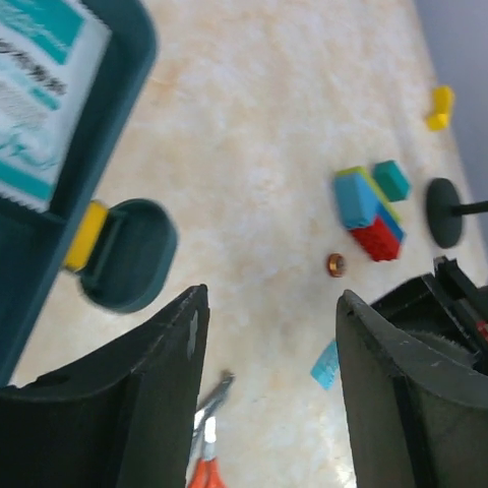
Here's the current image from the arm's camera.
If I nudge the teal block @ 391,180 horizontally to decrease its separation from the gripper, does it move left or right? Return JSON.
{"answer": "left"}
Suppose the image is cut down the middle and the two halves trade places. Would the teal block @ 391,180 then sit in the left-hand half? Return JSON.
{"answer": "yes"}
